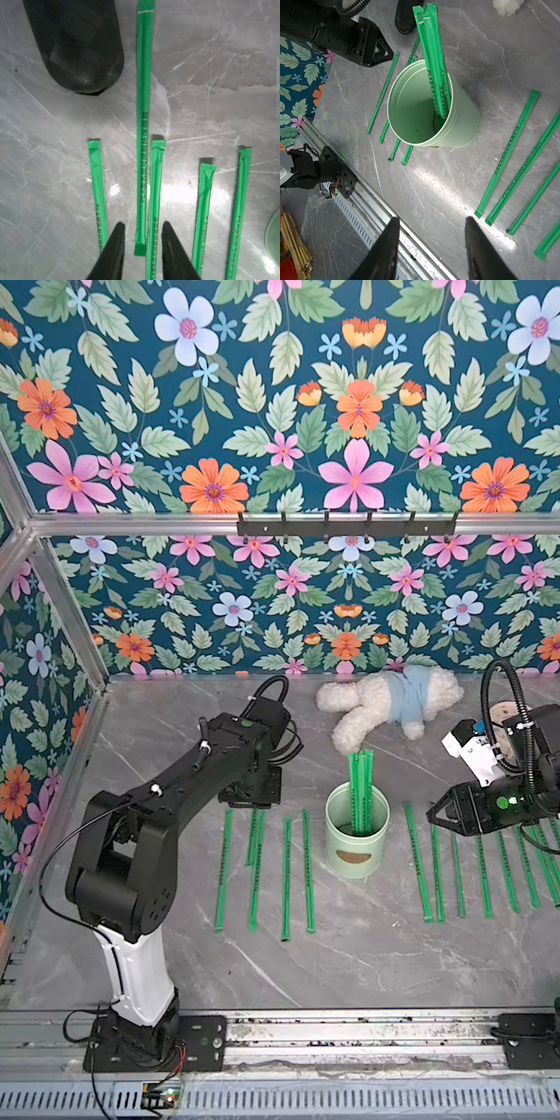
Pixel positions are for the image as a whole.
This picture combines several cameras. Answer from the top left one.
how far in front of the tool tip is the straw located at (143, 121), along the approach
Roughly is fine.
about 8 centimeters
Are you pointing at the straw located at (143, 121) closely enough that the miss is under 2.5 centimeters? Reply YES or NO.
NO
